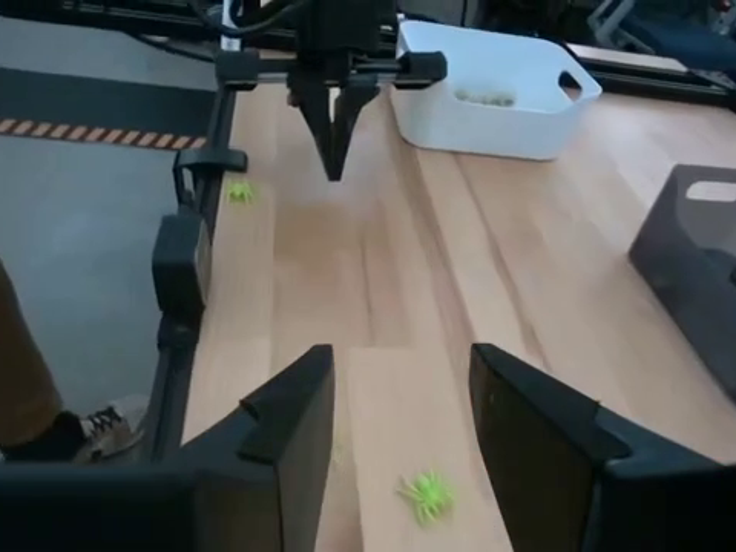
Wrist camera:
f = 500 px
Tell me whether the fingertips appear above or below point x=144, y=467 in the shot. above
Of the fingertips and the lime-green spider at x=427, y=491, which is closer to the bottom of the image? the lime-green spider at x=427, y=491
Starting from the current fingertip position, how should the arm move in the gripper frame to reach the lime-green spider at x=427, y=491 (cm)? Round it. right by 3, then down by 15, then forward by 12
